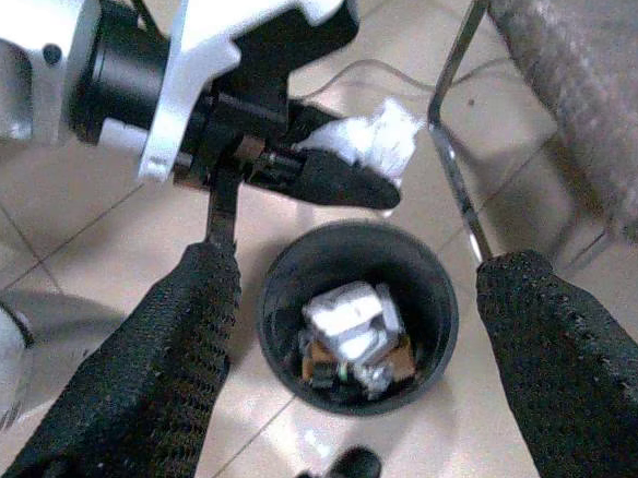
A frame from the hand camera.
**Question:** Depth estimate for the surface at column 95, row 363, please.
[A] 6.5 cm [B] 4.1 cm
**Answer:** [A]

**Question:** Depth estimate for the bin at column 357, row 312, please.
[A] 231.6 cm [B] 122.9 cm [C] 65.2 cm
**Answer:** [C]

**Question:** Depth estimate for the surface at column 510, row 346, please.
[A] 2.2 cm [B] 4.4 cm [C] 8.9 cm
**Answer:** [C]

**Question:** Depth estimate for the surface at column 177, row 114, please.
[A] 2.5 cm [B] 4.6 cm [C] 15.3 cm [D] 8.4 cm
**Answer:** [C]

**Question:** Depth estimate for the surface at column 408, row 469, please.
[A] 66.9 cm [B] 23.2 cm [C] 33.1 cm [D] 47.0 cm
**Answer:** [A]

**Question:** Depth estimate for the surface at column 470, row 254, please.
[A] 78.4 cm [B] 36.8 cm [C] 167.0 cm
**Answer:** [A]

